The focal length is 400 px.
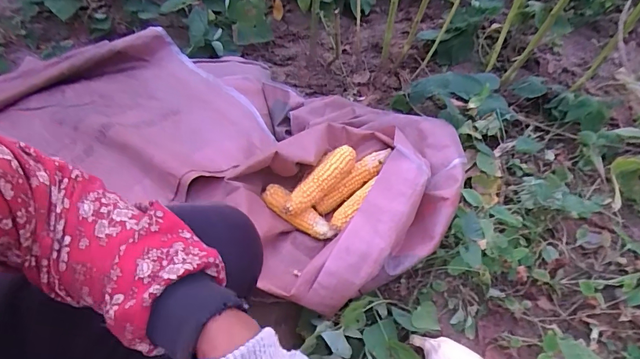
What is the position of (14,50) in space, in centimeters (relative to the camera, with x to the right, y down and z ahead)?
(-88.4, -37.4, 115.6)

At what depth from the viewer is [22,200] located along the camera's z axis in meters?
0.287

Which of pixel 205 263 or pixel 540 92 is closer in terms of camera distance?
pixel 205 263

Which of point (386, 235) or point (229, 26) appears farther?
point (229, 26)

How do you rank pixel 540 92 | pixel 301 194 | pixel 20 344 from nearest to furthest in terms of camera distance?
pixel 20 344
pixel 301 194
pixel 540 92

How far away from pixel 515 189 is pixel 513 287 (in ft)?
0.711

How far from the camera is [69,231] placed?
12.15 inches

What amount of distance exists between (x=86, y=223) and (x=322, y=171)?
485 mm

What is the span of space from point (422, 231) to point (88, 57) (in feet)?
3.238

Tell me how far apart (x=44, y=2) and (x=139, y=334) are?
4.433 feet

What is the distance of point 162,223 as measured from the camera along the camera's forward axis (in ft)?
1.084

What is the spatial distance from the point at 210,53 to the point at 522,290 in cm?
104.8

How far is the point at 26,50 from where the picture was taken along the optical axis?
117.0 cm

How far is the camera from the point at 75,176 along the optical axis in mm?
333

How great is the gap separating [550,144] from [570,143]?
0.070m

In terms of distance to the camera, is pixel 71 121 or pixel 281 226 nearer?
pixel 281 226

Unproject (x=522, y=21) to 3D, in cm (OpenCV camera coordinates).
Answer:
(69.3, -54.2, 137.0)

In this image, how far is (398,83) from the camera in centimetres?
128.0

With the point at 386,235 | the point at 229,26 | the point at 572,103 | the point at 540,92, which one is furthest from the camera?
the point at 229,26

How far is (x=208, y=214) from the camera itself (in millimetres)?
405

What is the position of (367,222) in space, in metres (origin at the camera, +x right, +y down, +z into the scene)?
(0.081, 0.073, 0.679)

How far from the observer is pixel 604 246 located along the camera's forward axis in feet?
2.596

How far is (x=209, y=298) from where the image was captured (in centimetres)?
28.9
